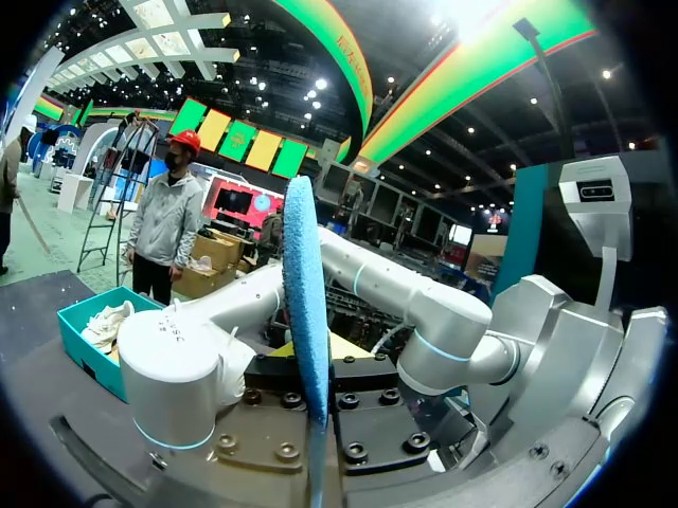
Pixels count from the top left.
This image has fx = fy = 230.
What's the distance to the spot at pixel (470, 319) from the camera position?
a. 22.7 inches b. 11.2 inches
b. 11.2 inches
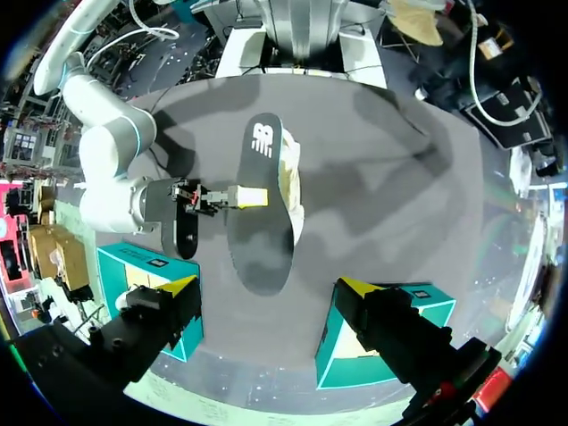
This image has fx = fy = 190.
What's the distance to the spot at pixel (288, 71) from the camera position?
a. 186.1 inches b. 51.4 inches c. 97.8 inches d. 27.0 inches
d. 27.0 inches
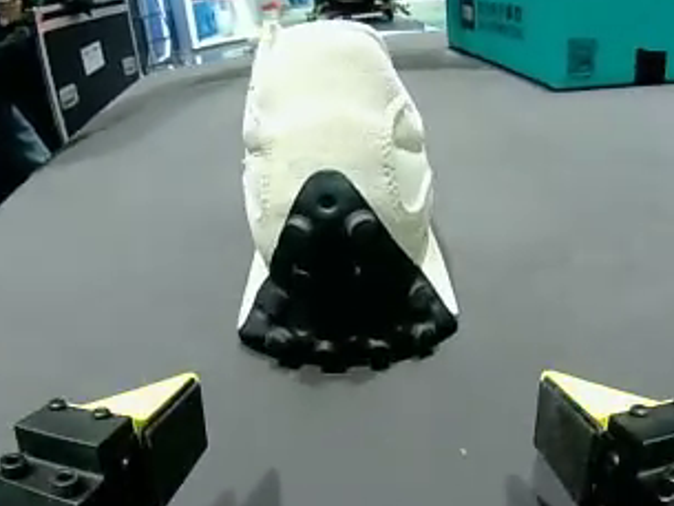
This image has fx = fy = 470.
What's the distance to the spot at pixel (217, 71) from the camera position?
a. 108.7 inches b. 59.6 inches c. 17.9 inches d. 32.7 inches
d. 32.7 inches
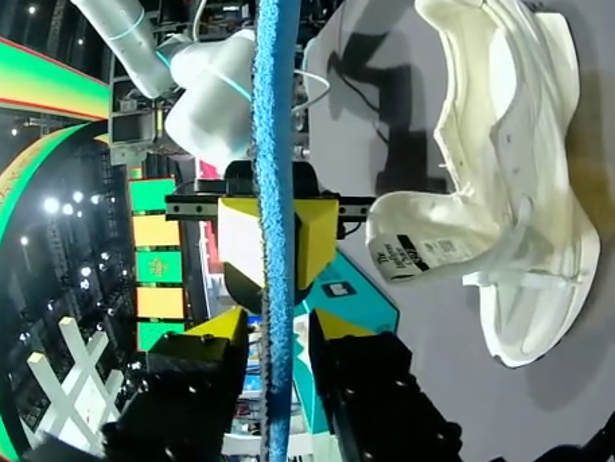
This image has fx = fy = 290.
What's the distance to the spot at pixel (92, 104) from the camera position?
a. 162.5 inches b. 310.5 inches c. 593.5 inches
a. 162.5 inches
